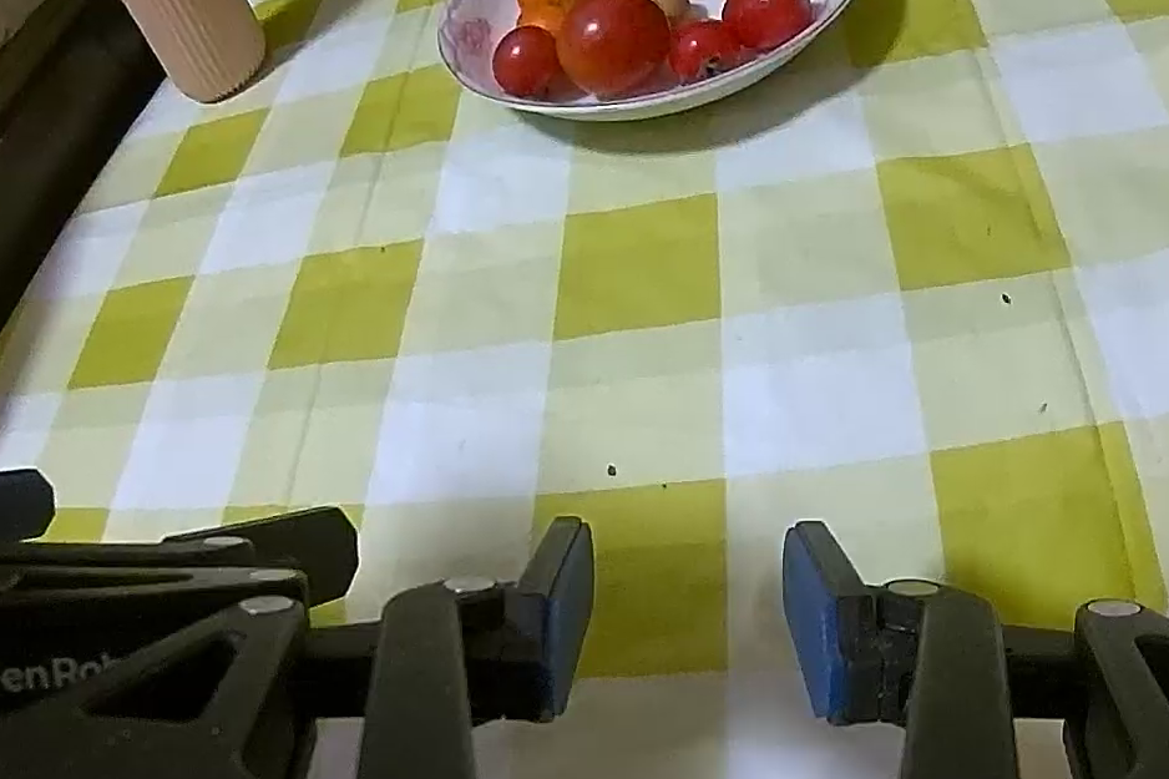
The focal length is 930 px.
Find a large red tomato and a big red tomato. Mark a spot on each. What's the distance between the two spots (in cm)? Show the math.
Large red tomato: at (617, 33), depth ≈ 32.7 cm
Big red tomato: at (770, 10), depth ≈ 33.0 cm
Offset in the image plane ≈ 5.7 cm
Depth offset = 33.0 - 32.7 = 0.3 cm
Distance = √(offset in the image plane² + depth offset²) = √(5.7² + 0.3²) = 5.7 cm
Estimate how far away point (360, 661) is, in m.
0.09
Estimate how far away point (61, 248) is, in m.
0.39
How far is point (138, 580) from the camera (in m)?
0.11
